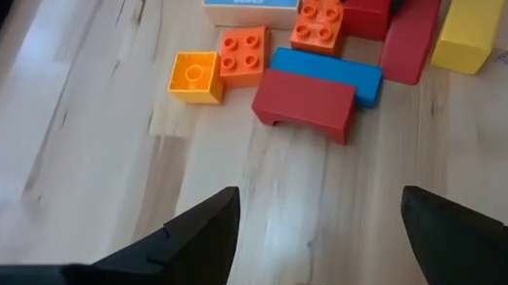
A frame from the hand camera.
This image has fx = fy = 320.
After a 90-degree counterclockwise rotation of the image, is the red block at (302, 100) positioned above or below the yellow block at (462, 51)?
below

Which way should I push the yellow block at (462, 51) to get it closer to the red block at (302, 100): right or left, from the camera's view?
left

